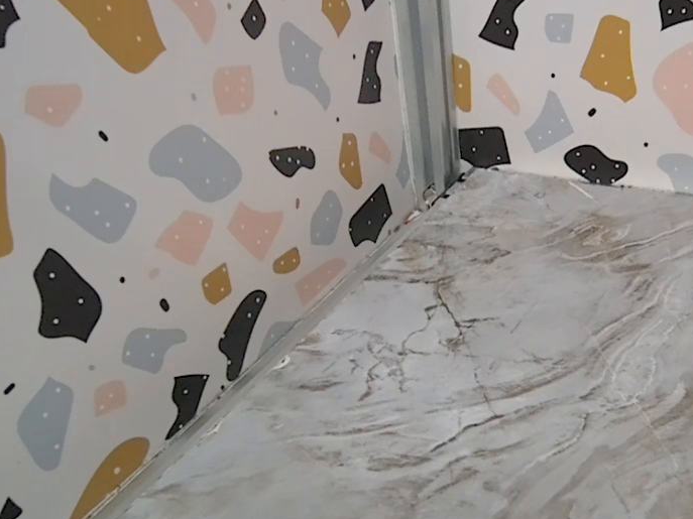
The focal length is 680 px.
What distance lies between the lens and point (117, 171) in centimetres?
36.2

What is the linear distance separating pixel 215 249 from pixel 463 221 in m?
0.17

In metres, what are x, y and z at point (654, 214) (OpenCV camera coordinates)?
(0.206, -0.028, 0.432)

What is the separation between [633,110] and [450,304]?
0.730 ft

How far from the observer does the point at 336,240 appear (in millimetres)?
506

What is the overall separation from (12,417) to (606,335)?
0.932ft

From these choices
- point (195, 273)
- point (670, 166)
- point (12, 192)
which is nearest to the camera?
point (12, 192)

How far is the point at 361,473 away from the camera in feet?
0.93

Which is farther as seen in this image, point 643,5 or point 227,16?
point 643,5

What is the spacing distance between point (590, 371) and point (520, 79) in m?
0.28

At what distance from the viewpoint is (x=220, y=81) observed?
407 mm

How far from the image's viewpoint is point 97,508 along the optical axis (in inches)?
14.27

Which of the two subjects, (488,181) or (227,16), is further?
(488,181)

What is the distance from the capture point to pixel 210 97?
1.323ft

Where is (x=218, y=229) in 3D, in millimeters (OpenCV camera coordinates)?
(-70, -13, 415)

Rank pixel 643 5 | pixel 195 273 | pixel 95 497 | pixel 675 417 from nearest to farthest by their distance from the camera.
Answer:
pixel 675 417
pixel 95 497
pixel 195 273
pixel 643 5

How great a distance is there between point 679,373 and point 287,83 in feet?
0.94

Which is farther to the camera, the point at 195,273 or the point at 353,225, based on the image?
the point at 353,225

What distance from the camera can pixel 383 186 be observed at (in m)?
0.55

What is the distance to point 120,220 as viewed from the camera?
0.36 meters

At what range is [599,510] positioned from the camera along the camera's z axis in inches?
9.57

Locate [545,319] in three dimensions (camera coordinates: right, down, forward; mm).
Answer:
(109, 32, 355)

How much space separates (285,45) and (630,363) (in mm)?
275
